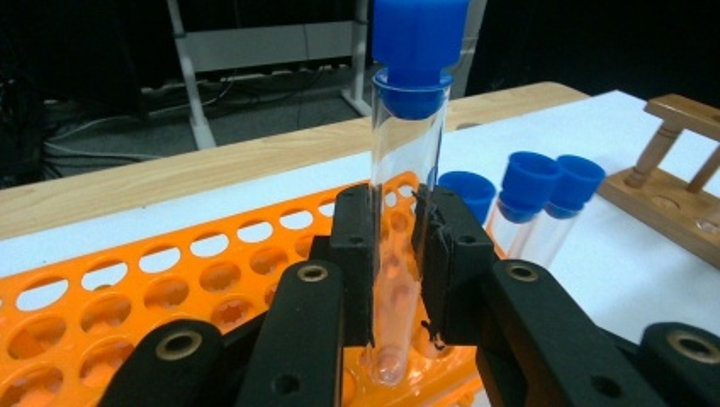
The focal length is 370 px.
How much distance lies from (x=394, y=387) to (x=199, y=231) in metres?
0.12

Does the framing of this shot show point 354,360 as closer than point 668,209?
Yes

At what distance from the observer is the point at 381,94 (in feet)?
0.20

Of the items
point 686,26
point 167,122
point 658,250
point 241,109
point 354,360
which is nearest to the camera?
point 354,360

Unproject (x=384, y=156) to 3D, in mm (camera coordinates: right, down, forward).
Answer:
(4, -8, 65)

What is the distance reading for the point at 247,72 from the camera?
78.06 inches

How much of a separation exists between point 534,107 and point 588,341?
0.52m

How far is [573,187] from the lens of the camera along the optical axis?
12.5cm

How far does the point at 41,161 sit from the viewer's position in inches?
51.08

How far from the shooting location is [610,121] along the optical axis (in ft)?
1.43

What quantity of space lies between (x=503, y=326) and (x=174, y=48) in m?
2.13

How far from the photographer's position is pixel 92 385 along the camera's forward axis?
12.8 centimetres

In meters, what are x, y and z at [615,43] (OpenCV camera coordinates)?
(0.662, -0.418, 0.948)

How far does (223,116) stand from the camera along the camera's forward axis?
169.8 cm

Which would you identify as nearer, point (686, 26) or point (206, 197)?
point (206, 197)

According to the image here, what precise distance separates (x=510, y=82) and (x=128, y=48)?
1.33 m

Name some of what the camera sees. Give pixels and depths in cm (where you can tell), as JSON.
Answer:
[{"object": "blue cap", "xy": [416, 51], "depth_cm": 5.4}, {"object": "wooden tube rack", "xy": [649, 156], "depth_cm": 28.5}, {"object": "clear test tube", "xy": [408, 211]}, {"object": "orange rack", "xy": [128, 297], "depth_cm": 15.4}]

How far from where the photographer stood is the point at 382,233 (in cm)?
7.5
